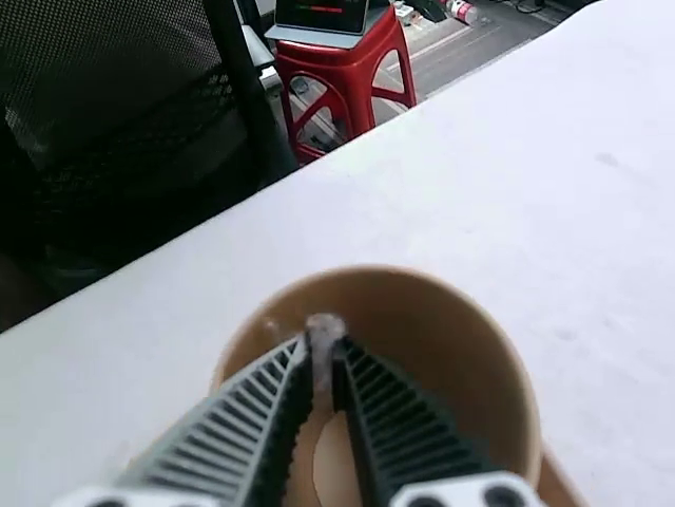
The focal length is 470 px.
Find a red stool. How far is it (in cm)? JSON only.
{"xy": [345, 71], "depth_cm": 107.8}
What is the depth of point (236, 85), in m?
0.655
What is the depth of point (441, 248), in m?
0.348
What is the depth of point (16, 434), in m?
0.322
